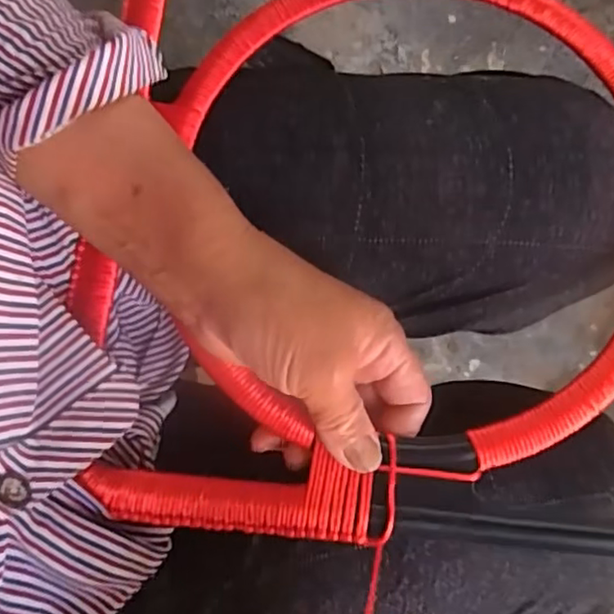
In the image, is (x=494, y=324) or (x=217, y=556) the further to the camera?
(x=494, y=324)

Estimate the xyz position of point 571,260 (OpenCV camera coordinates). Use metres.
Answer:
(0.135, -0.024, 0.307)

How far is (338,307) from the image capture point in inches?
10.70

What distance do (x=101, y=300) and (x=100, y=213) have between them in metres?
0.053

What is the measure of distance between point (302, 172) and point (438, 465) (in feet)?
0.516

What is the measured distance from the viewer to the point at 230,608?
0.315 m

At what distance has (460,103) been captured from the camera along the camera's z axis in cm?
30.6

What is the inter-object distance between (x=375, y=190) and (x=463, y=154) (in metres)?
0.047

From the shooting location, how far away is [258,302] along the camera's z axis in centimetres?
26.3

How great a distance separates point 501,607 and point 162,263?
25.1cm

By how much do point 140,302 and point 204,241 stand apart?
10.0 centimetres

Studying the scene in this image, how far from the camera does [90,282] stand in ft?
1.046

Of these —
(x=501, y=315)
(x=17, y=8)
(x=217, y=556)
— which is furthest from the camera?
(x=501, y=315)

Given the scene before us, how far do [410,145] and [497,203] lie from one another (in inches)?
2.07

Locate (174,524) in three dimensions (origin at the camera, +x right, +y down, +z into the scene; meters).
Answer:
(-0.060, 0.099, 0.300)

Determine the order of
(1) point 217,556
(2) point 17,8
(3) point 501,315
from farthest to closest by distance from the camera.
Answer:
(3) point 501,315 > (1) point 217,556 > (2) point 17,8

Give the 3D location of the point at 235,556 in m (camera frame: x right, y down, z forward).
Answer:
(-0.033, 0.119, 0.313)

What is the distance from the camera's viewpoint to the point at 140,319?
13.89 inches

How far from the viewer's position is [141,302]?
351 millimetres

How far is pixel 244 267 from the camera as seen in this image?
266mm

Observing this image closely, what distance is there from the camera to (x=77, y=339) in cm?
28.7

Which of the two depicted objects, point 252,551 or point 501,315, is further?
point 501,315
